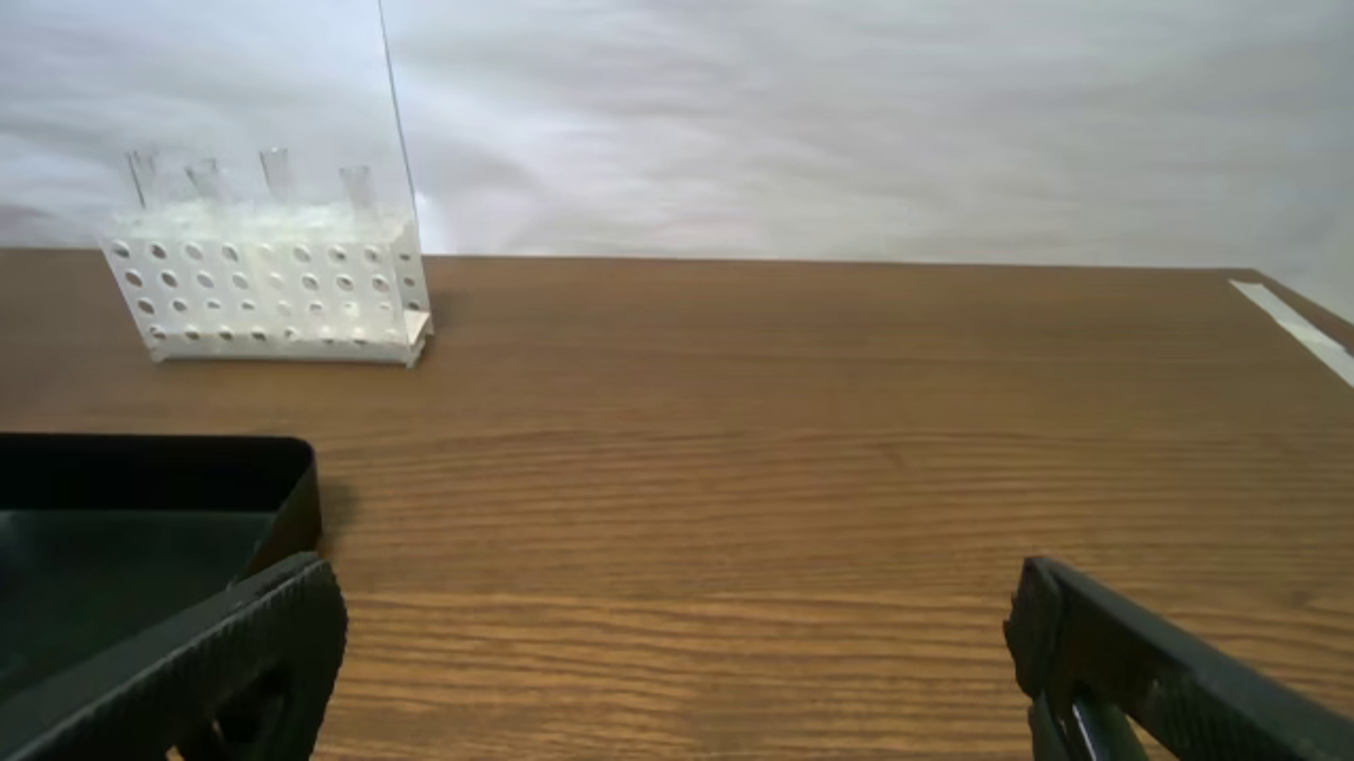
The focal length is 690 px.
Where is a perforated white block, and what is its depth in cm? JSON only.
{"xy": [293, 284], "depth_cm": 43.6}
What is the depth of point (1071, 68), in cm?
54.4
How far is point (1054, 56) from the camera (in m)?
0.539
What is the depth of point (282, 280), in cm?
43.5
